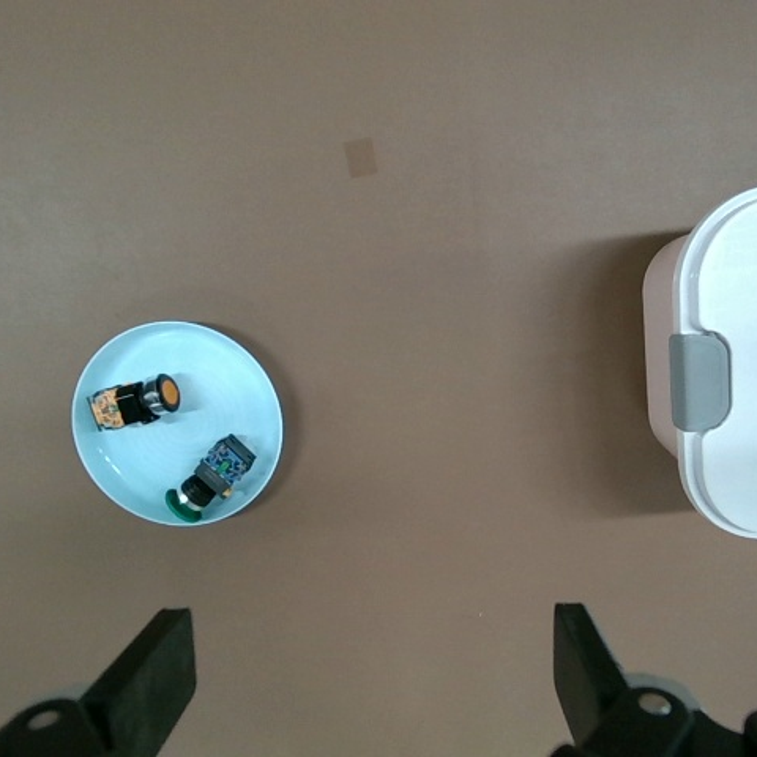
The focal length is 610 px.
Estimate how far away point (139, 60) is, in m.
0.503
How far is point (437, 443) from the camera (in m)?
0.560
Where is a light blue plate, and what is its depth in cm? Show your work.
Pixel: (227, 393)
Edge pixels: (73, 424), (281, 424)
Size in pixels = 281 - 73 = 208 px
Real size ≈ 18.6 cm
Depth = focal length * real size / size in pixels = 610 * 18.6 / 208 = 54.5 cm
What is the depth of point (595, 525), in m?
0.574
